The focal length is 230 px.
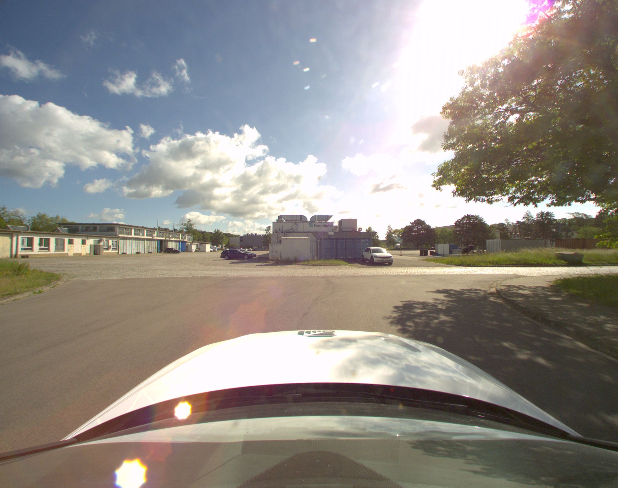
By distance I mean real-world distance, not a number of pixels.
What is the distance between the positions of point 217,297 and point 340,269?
11270 mm

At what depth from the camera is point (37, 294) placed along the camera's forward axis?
326 inches

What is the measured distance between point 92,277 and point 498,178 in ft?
68.2

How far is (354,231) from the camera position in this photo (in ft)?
108

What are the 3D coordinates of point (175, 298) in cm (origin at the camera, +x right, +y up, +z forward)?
(-422, -170, 709)

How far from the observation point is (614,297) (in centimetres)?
558

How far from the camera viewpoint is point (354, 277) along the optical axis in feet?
40.0

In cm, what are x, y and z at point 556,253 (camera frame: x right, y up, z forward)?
(2320, -106, 2206)

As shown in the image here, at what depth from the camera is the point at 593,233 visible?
12.4m

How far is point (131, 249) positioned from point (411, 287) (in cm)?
7288

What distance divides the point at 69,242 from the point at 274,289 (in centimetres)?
5831

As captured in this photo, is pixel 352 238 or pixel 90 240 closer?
pixel 352 238

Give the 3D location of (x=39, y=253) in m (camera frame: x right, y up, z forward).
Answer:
(-45.53, -1.78, 38.49)

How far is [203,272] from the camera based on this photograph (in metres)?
15.2

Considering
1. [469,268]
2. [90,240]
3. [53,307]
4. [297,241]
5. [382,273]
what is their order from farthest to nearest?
[90,240] > [297,241] > [469,268] > [382,273] > [53,307]

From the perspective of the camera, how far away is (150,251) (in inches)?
2689

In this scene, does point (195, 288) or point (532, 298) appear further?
point (195, 288)

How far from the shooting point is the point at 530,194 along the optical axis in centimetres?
802

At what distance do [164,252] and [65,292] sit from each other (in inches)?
2723

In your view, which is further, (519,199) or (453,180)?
(453,180)

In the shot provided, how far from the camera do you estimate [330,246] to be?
2630cm

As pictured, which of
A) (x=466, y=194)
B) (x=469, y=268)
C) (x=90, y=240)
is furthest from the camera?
(x=90, y=240)

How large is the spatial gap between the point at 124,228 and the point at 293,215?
169 ft
